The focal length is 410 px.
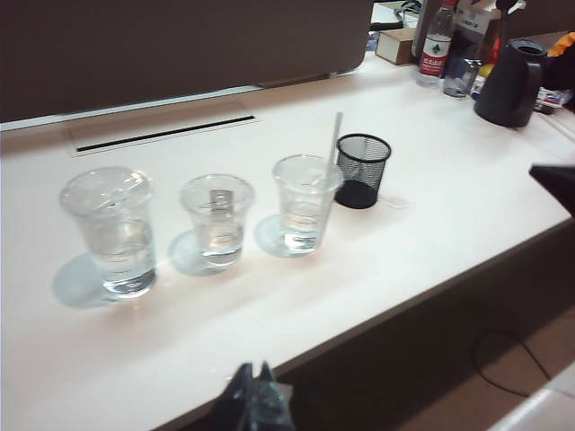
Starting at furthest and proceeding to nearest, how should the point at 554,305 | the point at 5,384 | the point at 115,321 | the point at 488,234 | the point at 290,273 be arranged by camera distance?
1. the point at 554,305
2. the point at 488,234
3. the point at 290,273
4. the point at 115,321
5. the point at 5,384

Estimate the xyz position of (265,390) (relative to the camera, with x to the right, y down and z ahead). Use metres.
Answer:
(-0.006, 0.036, 0.084)

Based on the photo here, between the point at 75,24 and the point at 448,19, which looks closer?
the point at 75,24

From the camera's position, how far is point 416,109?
1047mm

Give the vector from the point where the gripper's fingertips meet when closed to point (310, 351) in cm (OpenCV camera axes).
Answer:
(2.7, 12.4, 39.3)

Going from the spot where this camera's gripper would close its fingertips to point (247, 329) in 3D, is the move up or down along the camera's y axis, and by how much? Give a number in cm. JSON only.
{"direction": "down", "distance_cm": 10.0}

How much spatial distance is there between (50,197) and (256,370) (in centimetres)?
45.8

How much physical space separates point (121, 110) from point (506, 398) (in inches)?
53.73

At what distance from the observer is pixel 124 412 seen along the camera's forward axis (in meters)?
0.41

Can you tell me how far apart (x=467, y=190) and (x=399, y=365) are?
2.549 ft

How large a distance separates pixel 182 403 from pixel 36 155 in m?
0.58

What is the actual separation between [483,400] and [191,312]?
112.4 centimetres

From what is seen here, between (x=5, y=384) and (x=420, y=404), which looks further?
(x=420, y=404)

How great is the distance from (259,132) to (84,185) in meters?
0.49

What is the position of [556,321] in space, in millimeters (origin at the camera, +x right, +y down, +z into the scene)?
(971, 392, 1522)

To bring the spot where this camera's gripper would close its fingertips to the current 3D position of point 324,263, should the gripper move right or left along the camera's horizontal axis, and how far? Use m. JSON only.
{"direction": "right", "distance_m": 0.053}

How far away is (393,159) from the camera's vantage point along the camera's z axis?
844 mm

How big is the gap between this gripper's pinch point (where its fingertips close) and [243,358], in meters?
0.40

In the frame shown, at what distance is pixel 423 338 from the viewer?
142.2cm

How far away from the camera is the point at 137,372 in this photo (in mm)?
448

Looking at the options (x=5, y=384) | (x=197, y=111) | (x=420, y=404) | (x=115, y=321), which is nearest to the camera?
(x=5, y=384)

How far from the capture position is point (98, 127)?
855 millimetres

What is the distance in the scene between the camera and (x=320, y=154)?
32.92 inches

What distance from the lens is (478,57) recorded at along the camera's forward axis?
123.7cm

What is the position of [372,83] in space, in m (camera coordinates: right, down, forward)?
(0.221, -0.383, 1.172)

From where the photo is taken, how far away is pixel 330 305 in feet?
1.76

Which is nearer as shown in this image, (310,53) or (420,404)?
(310,53)
